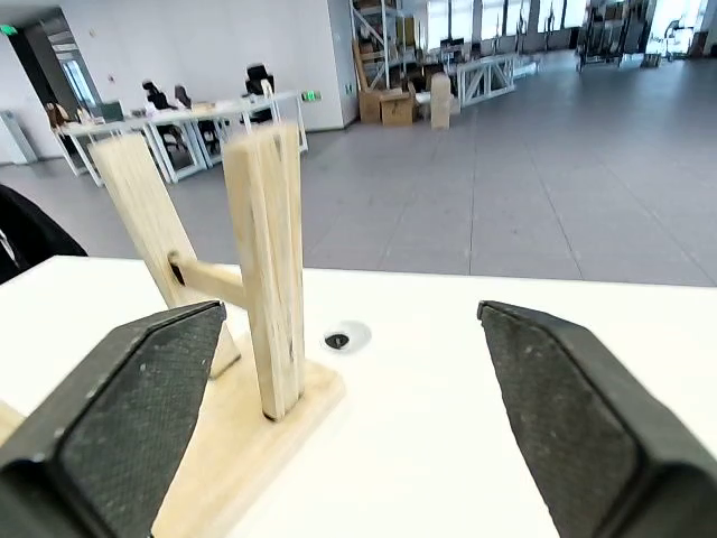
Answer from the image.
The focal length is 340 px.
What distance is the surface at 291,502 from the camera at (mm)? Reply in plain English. That's 246 millimetres.
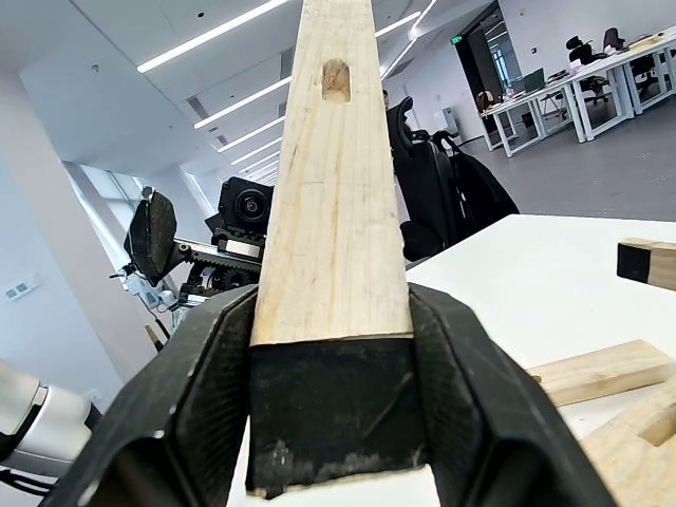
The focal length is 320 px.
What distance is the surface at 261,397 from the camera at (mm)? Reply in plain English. That's 73 millimetres.
